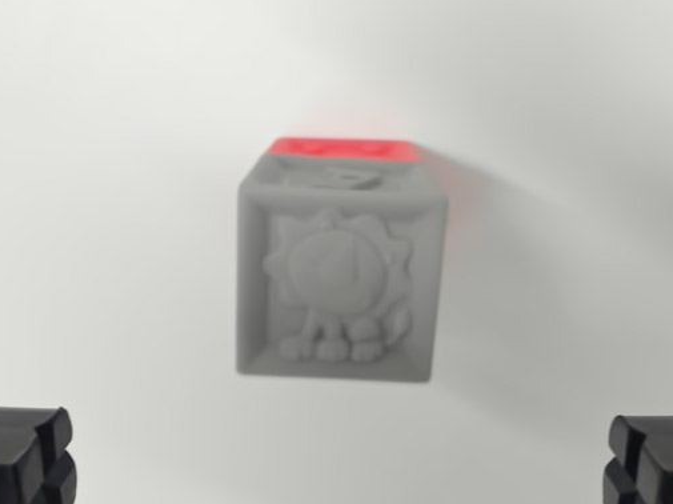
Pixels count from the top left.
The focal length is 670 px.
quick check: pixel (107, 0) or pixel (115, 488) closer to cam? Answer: Pixel (107, 0).
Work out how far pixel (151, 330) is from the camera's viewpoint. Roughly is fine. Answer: 30cm.
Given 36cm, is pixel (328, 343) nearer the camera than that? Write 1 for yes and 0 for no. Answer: 1
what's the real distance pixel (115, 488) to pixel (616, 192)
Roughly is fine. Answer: 26cm.
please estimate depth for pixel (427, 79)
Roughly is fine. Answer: 27cm.
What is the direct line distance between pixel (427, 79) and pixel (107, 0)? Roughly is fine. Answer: 13cm.
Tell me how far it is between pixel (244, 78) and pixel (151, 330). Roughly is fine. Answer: 12cm.
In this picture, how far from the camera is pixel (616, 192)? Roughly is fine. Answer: 28cm.
